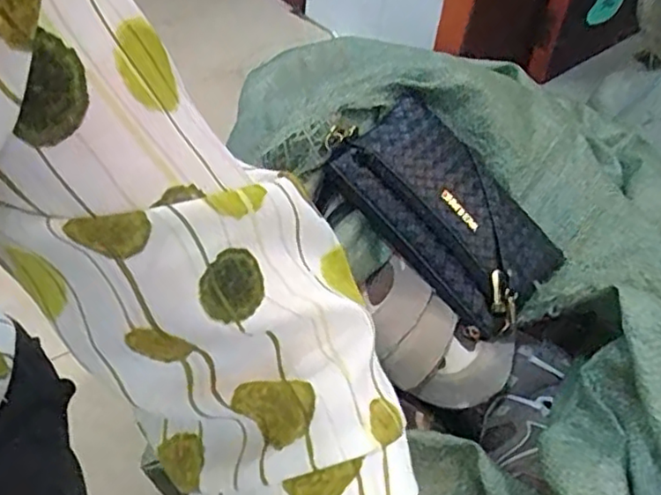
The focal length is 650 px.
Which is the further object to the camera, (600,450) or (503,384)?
(503,384)

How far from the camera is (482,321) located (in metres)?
0.569

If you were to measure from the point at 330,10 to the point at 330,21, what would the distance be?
30mm

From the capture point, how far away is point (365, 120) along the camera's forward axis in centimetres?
58.6

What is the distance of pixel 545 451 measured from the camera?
473mm

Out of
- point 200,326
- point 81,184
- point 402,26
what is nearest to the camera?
point 81,184

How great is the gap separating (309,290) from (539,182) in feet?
1.432

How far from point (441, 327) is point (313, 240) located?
361 millimetres

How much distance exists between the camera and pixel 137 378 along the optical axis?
0.795 ft

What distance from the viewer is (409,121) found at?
586 millimetres

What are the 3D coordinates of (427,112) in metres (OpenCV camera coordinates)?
(0.090, -0.125, 0.601)

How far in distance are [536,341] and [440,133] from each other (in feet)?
0.699

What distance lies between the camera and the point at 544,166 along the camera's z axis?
0.624 m

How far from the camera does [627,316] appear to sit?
0.433 m

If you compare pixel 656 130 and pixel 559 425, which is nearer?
pixel 559 425

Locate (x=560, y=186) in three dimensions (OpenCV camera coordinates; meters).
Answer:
(0.219, -0.058, 0.618)

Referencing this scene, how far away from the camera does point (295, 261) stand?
0.244 meters

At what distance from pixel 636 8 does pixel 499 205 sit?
0.481 metres

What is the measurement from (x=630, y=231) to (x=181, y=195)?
51.4cm

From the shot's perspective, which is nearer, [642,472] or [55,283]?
[55,283]

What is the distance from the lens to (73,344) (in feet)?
0.825

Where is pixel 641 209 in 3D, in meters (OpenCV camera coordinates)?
(0.301, -0.037, 0.630)

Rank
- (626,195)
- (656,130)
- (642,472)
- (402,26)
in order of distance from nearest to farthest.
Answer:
(642,472), (626,195), (656,130), (402,26)
